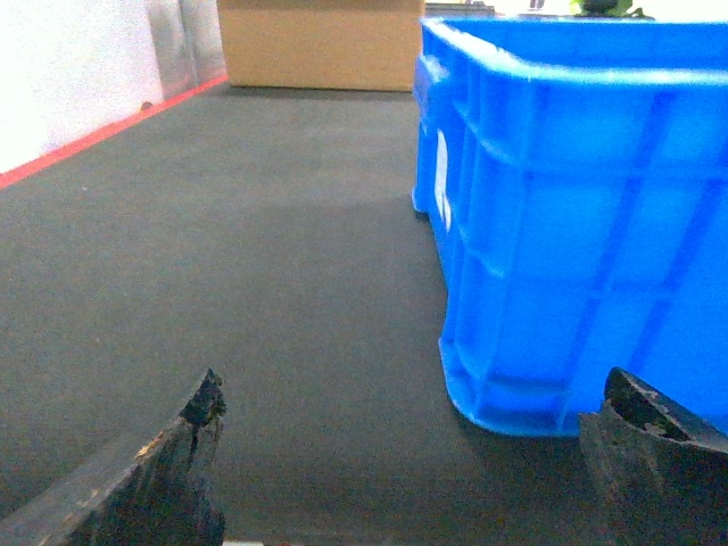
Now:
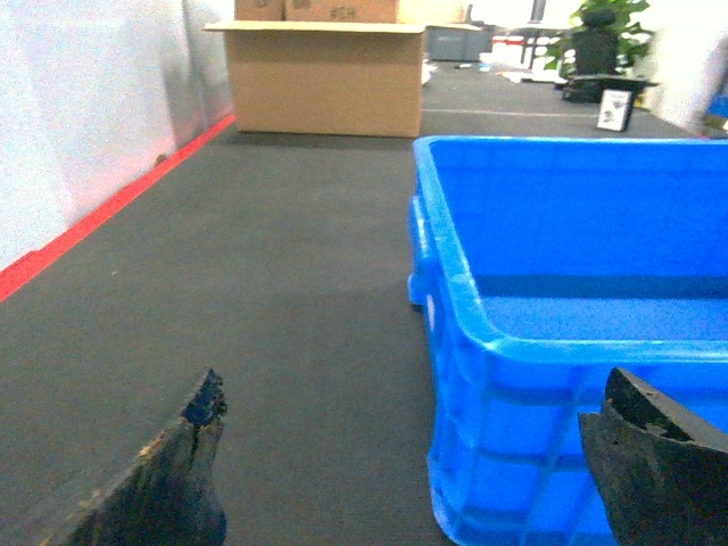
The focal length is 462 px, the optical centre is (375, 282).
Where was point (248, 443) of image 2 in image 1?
[224, 331]
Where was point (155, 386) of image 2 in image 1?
[118, 281]
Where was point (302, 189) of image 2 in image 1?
[295, 128]
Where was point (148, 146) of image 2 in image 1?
[132, 87]
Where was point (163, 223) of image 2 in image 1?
[143, 152]
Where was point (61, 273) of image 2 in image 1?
[25, 189]
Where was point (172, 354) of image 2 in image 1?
[141, 254]
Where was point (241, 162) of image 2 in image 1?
[232, 107]
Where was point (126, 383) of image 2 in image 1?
[85, 279]
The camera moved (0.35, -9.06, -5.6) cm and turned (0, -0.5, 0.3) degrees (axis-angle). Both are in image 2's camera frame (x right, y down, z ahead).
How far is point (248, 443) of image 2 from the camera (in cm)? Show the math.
Same point in image 1: (224, 331)
Lens distortion: small
Without the rotation = (224, 331) rotated by (0, 0.5, -0.3) degrees = (229, 332)
Disparity in y = 332 - 443 = -111 px
Pixels from centre = 332 - 282 = 50 px
Depth = (focal length * move down - pixels from centre * move ahead) / disparity = (462 * (-9.06) - 50 * (-5.6)) / (-111) = (-4185.72 - (-280)) / (-111) = -3905.72 / (-111) = 35.2 cm
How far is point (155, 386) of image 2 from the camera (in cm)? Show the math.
Same point in image 1: (118, 281)
Lens distortion: small
Without the rotation = (118, 281) rotated by (0, 0.5, -0.3) degrees = (123, 282)
Disparity in y = 282 - 386 = -104 px
Pixels from centre = 282 - 282 = 0 px
Depth = (focal length * move down - pixels from centre * move ahead) / disparity = (462 * (-9.06) - 0 * (-5.6)) / (-104) = (-4185.72 - 0) / (-104) = -4185.72 / (-104) = 40.2 cm
